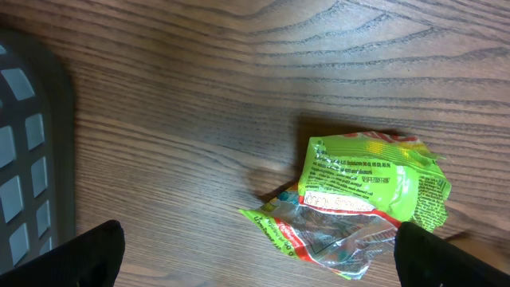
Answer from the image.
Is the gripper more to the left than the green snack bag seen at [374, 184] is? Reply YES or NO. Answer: YES
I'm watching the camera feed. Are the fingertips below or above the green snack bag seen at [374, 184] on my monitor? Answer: The fingertips appear below the green snack bag seen at [374, 184] in the picture.
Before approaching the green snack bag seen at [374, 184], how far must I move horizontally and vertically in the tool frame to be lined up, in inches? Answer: Go 3.0 inches right and 0.9 inches down.
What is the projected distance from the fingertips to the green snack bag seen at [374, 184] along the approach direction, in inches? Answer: Around 2.5 inches forward.
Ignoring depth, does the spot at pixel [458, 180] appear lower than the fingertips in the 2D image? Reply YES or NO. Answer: NO.
